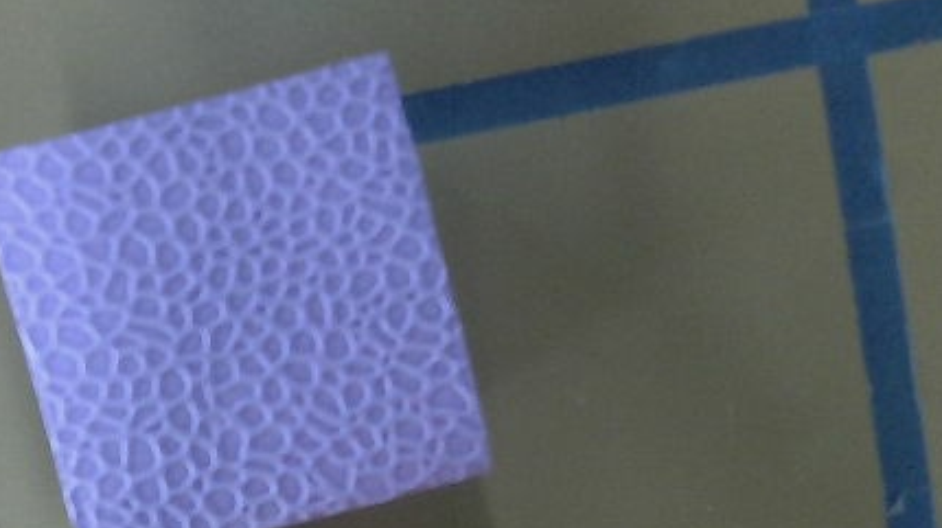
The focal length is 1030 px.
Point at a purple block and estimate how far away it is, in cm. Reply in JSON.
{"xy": [224, 268], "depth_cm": 13.7}
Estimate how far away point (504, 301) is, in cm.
20.3
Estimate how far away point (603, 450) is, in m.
0.206
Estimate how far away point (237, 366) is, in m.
0.139
